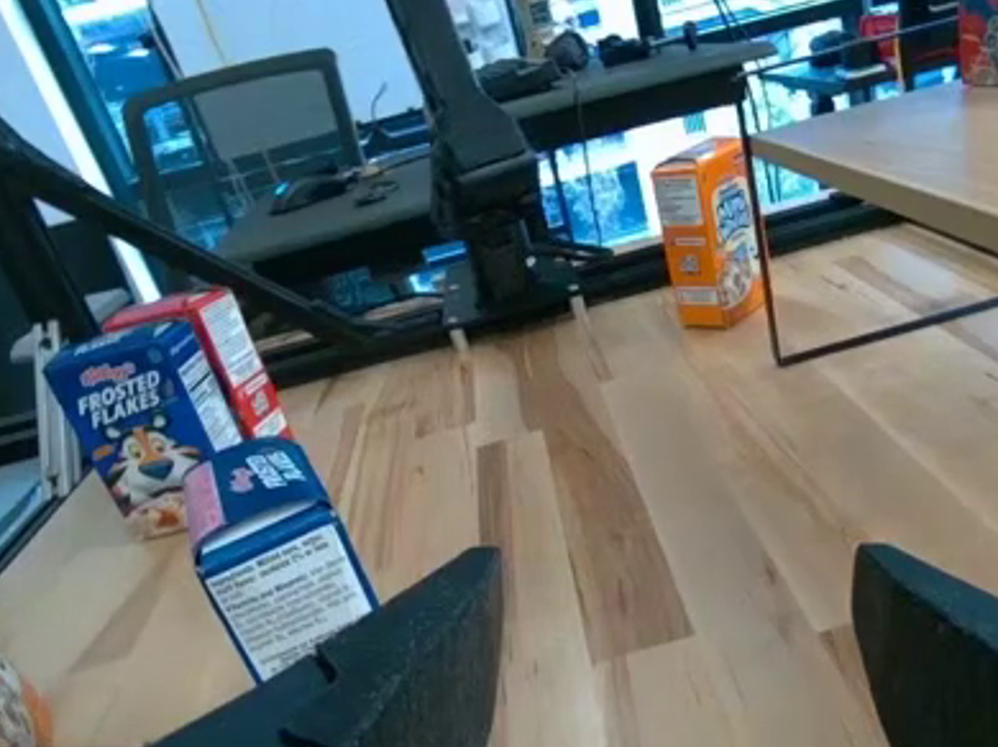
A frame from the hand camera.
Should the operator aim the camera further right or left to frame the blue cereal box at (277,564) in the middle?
Left.
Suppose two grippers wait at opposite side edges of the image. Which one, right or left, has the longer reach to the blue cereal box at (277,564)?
Right.
